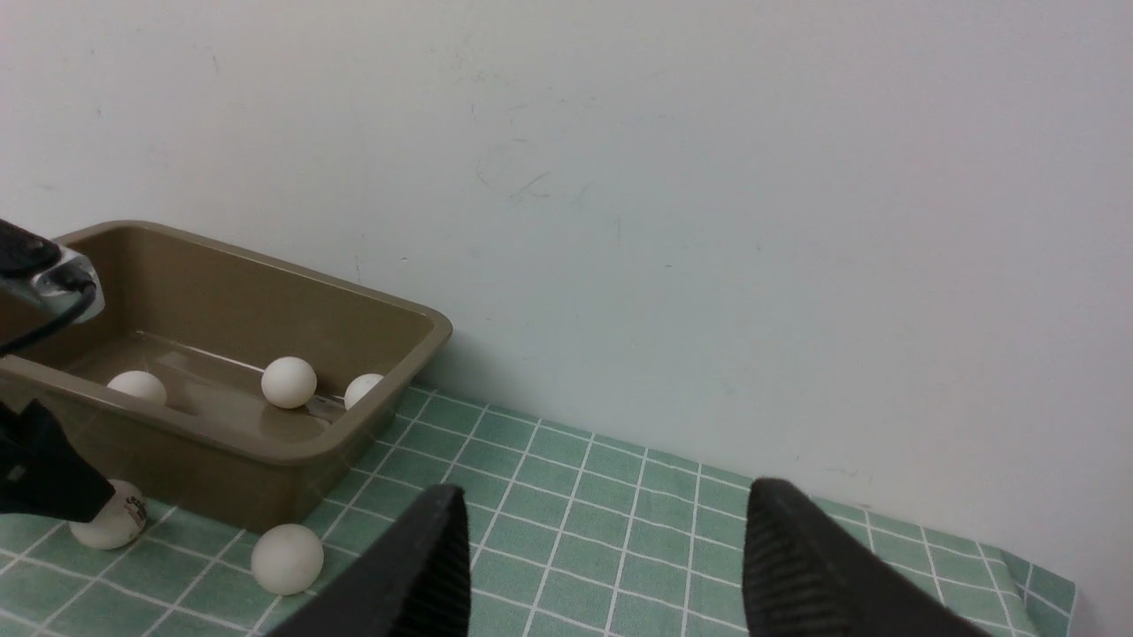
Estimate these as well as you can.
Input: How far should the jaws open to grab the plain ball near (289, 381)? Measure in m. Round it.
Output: 0.04
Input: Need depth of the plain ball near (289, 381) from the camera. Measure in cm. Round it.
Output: 62
